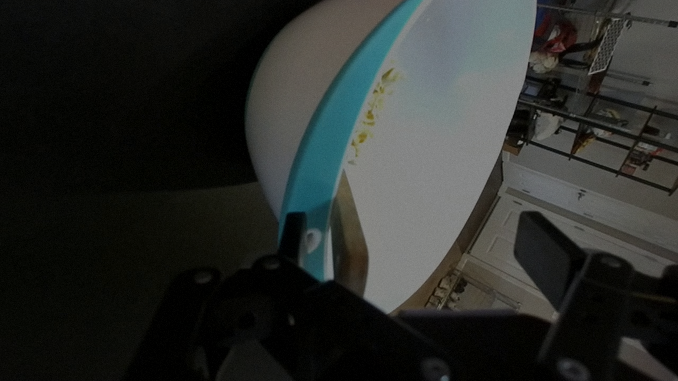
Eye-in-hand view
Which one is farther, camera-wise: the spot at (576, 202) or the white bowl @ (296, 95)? It's the spot at (576, 202).
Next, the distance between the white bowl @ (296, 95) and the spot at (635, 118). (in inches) About 114.2 inches apart.
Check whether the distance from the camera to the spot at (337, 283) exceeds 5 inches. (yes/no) No.
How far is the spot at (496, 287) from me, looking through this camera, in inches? Looks like 166.6 inches.
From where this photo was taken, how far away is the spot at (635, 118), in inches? Its depth is about 95.2 inches.
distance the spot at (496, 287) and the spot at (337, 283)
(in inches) approx 180.3 inches
